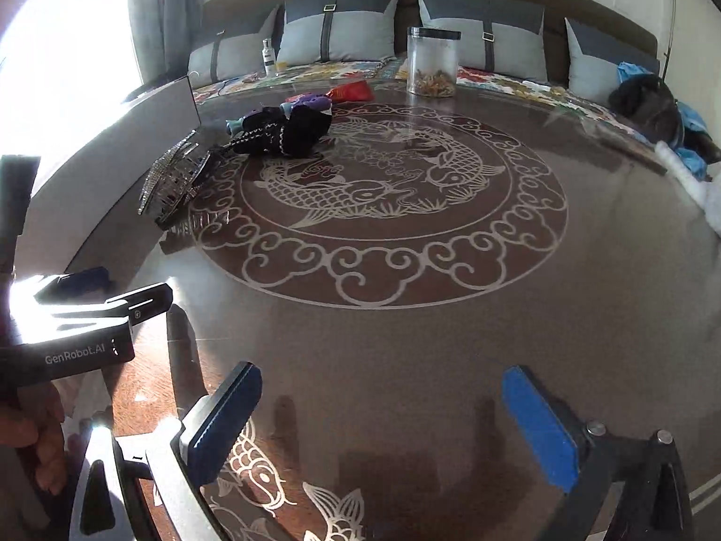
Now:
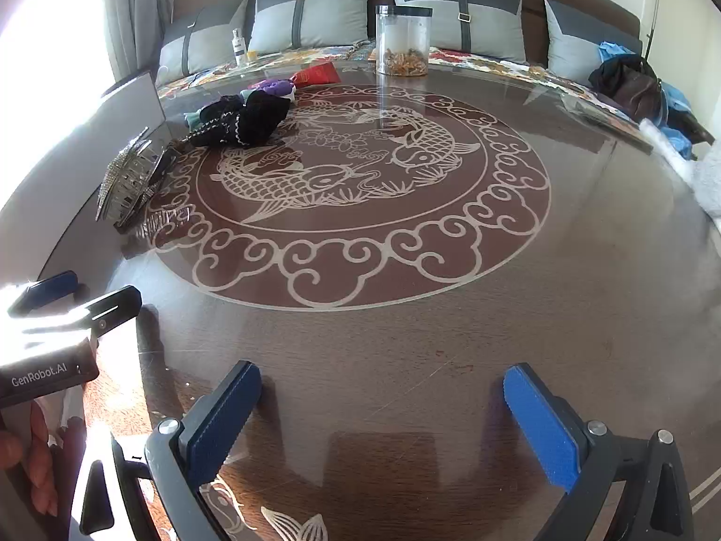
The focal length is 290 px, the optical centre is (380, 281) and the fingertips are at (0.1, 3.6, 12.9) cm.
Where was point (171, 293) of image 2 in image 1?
[216, 288]
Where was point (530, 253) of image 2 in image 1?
[549, 267]
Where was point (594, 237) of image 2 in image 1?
[608, 255]
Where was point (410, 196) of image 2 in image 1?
[444, 212]
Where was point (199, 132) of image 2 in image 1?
[242, 140]
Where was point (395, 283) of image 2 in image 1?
[432, 288]
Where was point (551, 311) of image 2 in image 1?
[566, 318]
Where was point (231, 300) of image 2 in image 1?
[282, 296]
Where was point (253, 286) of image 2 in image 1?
[302, 285]
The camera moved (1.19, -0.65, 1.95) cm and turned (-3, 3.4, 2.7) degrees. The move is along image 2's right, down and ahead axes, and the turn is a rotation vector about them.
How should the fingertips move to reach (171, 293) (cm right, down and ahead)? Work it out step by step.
Match in image 1: (216, 288)
Lens distortion: too large to triangulate
Depth ≈ 13.7 cm
Right of the camera ≈ -12.3 cm
Down from the camera ≈ 0.7 cm
From the fingertips = (right, down, depth) − fingertips = (-12.3, 0.7, 13.7) − (0.1, 3.6, 12.9) = (-12.4, -2.9, 0.8) cm
If I closed now, would that point be between the fingertips? no
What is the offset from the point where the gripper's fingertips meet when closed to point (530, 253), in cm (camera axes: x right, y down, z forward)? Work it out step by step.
Match in image 1: (549, 267)
Lens distortion: too large to triangulate
Depth ≈ 15.3 cm
Right of the camera ≈ 8.8 cm
Down from the camera ≈ -1.6 cm
From the fingertips = (right, down, depth) − fingertips = (8.8, -1.6, 15.3) − (0.1, 3.6, 12.9) = (8.7, -5.2, 2.4) cm
If I closed now, would that point be between the fingertips? no
